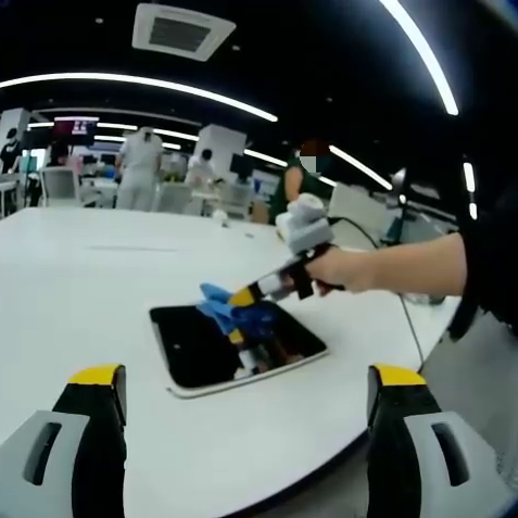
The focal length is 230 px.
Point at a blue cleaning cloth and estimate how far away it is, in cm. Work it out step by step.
Pixel: (255, 319)
Endpoints: (202, 302), (272, 332)
Span in pixels = √((272 - 202)² + (332 - 302)²) = 76 px
Physical span ≈ 12.0 cm
Depth = focal length · physical span / span in pixels = 230 · 12.0 / 76 = 36.3 cm
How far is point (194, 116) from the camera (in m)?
4.551
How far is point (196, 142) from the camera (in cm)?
509.3
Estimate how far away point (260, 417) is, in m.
0.189
